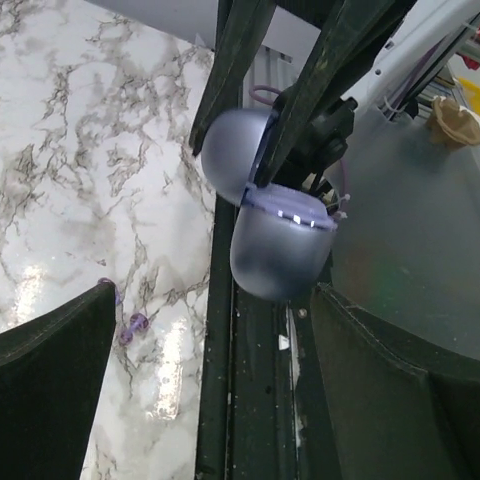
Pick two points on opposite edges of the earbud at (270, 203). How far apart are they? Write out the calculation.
Physical size: about 5.2 cm
Edge pixels: (245, 109), (296, 294)
Size in the image = sqrt((296 - 245)^2 + (294 - 109)^2) = 192 px
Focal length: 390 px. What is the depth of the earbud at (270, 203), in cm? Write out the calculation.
Depth = focal length * physical size / size in the image = 390 * 5.2 / 192 = 10.6 cm
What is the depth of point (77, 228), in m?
0.38
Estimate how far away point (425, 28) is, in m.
0.36
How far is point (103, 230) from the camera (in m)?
0.39
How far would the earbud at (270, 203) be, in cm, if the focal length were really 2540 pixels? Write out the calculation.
Depth = focal length * physical size / size in the image = 2540 * 5.2 / 192 = 68.8 cm
